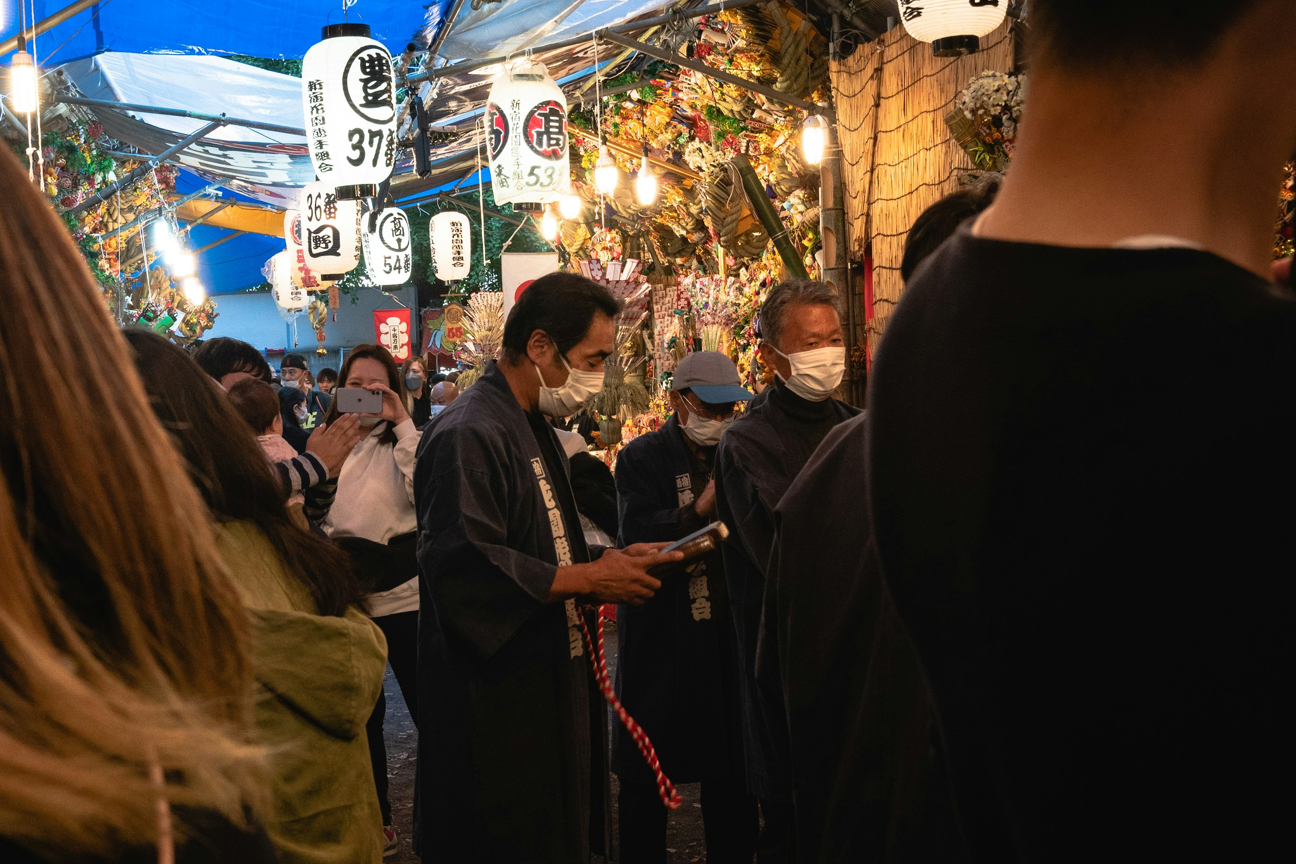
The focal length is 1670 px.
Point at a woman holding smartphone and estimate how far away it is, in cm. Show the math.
Position in the image: (381, 532)
Edges: (373, 343), (393, 850)
Apparent size = sqrt((393 - 373)^2 + (850 - 343)^2) = 507 px
Physical size ≈ 147.4 cm
Depth = focal length * physical size / apparent size = 1670 * 147.4 / 507 = 485.5 cm
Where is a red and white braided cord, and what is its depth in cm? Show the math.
Position in the image: (619, 708)
Edges: (576, 610), (674, 809)
Apparent size = sqrt((674 - 576)^2 + (809 - 610)^2) = 222 px
Physical size ≈ 52.3 cm
Depth = focal length * physical size / apparent size = 1670 * 52.3 / 222 = 393.4 cm
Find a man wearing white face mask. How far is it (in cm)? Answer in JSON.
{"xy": [746, 559], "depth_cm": 401.8}
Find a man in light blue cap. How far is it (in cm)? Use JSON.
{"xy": [685, 657], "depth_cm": 453.7}
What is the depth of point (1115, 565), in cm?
170.3
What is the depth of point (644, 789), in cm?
448.2
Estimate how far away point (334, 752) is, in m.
2.82
